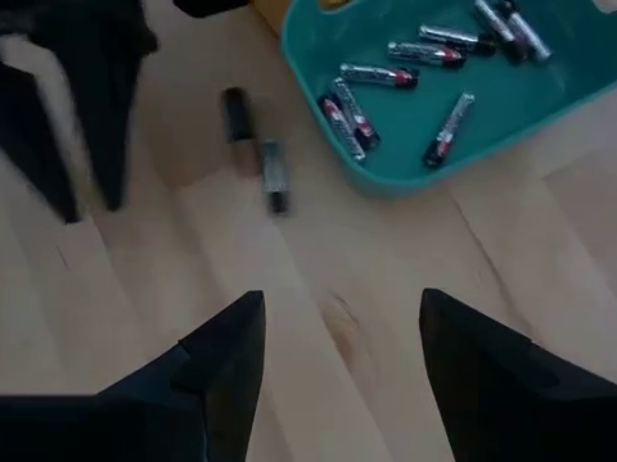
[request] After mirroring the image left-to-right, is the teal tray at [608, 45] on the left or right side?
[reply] left
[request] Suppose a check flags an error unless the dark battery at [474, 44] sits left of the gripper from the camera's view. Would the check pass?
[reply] no
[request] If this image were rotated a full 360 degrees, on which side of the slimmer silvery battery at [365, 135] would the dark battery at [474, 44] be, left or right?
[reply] right
